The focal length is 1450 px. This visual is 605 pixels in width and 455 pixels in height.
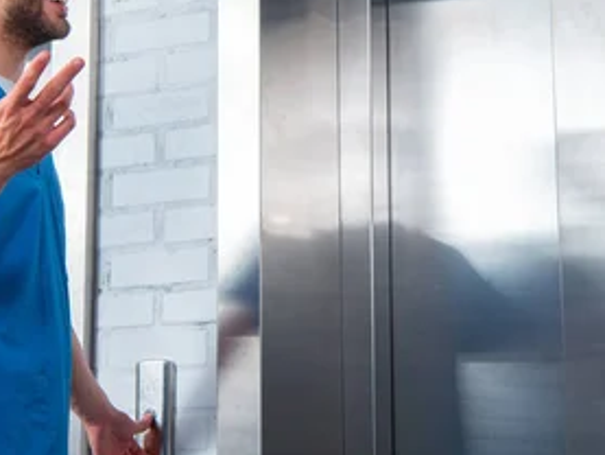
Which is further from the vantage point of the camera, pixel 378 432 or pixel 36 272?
pixel 378 432

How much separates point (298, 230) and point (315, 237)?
5cm

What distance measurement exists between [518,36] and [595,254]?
0.51 m

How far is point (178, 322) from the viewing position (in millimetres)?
3053

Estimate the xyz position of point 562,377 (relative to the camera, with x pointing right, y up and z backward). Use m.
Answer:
(0.52, -0.30, -2.88)

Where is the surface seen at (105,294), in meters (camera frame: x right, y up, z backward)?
(-0.42, -0.14, -3.15)

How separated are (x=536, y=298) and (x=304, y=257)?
0.49m

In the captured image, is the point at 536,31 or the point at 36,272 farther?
the point at 536,31

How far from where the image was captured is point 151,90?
10.3 ft

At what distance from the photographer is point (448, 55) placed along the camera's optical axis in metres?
3.11

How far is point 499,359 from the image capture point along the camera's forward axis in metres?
2.97

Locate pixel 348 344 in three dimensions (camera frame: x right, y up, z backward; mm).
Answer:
(99, -250, -3111)

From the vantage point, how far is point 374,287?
3.15 meters

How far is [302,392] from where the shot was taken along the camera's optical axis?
3003 mm

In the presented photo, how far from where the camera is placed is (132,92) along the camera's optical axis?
10.4ft

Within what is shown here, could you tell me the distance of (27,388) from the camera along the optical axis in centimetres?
208

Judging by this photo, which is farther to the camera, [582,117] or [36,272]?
[582,117]

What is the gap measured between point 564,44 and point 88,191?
3.50ft

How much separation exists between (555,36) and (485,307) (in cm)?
57

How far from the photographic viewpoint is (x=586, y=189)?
9.36 feet

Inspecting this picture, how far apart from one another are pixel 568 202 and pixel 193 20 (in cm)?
90
